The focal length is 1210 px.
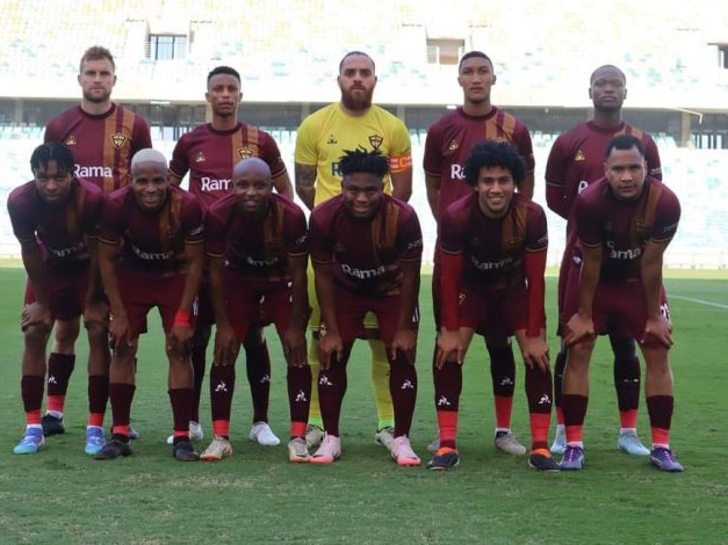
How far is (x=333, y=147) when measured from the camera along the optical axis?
6.81 m

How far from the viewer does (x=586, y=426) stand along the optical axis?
23.2ft

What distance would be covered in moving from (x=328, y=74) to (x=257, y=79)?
2599mm

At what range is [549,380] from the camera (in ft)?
19.4

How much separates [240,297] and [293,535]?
2.21 meters

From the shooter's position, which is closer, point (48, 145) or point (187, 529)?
point (187, 529)

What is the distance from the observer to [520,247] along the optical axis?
5852 mm

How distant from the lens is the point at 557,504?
4.83 m

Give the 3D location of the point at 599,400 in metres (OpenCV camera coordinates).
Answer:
(1.61, 0.87, 8.27)

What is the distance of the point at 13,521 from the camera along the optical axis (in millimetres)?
4389

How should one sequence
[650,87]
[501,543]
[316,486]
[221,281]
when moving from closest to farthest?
[501,543] → [316,486] → [221,281] → [650,87]

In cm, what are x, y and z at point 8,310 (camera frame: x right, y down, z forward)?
(-480, 51, 1622)

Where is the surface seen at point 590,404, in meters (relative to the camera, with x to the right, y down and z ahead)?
(1.50, 0.87, 8.05)

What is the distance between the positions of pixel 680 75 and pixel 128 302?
140 ft

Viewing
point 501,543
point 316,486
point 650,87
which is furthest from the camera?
point 650,87

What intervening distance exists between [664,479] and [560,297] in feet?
4.33

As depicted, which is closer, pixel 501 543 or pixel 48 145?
pixel 501 543

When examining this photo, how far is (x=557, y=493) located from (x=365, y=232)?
165 centimetres

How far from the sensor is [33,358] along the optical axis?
253 inches

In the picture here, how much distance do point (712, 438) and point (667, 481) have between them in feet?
4.33

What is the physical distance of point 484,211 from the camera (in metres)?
5.78

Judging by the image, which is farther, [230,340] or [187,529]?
[230,340]

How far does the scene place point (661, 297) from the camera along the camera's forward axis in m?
5.92
